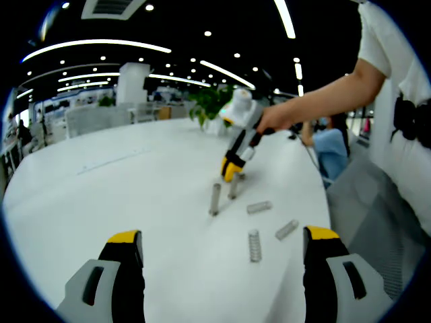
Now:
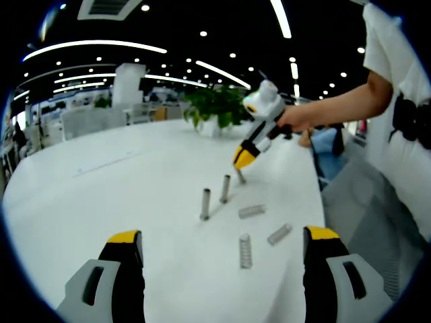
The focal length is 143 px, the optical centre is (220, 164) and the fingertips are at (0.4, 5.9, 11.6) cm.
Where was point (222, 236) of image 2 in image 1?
[231, 231]
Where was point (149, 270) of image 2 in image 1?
[151, 268]
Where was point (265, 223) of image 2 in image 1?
[272, 219]
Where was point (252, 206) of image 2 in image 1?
[259, 202]
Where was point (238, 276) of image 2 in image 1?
[247, 270]
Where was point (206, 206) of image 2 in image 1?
[215, 202]
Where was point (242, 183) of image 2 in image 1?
[249, 180]
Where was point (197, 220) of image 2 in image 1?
[205, 216]
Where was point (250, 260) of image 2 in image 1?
[259, 254]
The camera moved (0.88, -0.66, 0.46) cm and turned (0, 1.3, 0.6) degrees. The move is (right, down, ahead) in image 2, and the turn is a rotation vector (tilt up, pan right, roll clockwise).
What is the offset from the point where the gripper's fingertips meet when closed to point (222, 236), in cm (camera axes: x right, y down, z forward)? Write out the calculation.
In image 1: (231, 231)
Lens distortion: small
Without the rotation = (231, 231) rotated by (0, -1.3, -0.6) degrees = (228, 231)
Disparity in x = 228 - 222 = 6 px, too small to triangulate
Estimated depth: about 19.9 cm
Right of the camera: about 0.4 cm
Down from the camera: about 11.0 cm
From the fingertips = (right, down, depth) - fingertips = (0.4, 11.0, 19.9) - (0.4, 5.9, 11.6) = (0.0, 5.1, 8.3) cm
Is that point where the fingertips would close? no
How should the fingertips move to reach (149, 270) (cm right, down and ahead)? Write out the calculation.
In image 1: (151, 268)
Lens distortion: too large to triangulate
Estimated depth: about 12.4 cm
Right of the camera: about -8.8 cm
Down from the camera: about 13.0 cm
From the fingertips = (right, down, depth) - fingertips = (-8.8, 13.0, 12.4) - (0.4, 5.9, 11.6) = (-9.2, 7.1, 0.8) cm
Is that point where the fingertips would close? no
